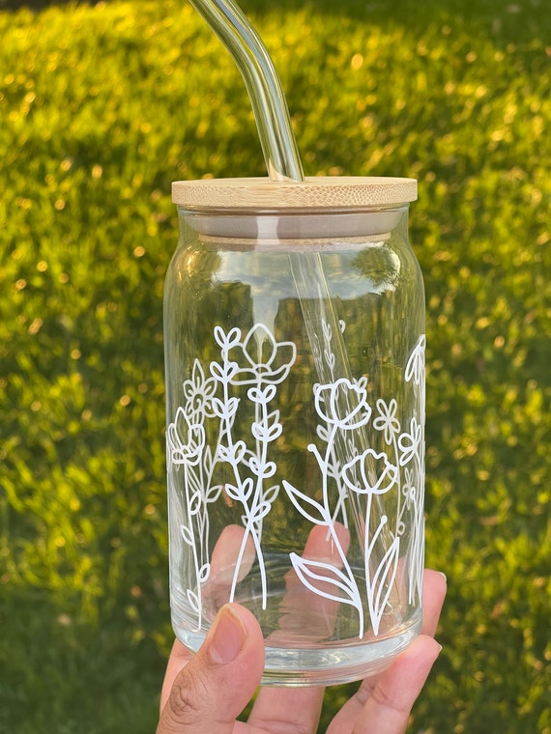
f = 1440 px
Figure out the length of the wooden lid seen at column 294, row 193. 6.7 cm
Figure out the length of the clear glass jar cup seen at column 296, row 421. 15.2 cm
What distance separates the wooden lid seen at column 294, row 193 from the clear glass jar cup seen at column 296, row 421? 7.8 cm
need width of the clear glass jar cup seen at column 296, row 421 7.8 cm
